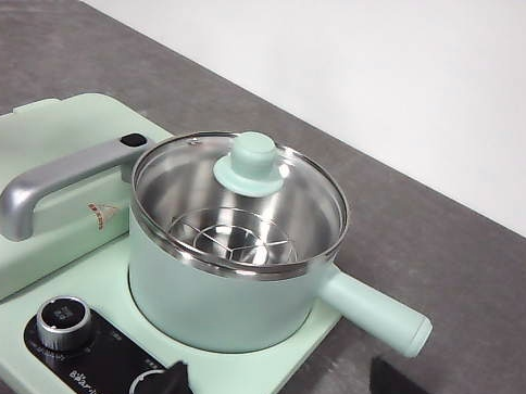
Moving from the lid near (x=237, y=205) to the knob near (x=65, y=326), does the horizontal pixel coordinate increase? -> No.
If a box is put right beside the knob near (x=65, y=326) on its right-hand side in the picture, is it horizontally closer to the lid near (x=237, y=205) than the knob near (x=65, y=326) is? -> Yes.
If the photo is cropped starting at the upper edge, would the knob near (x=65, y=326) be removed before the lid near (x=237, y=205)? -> No.
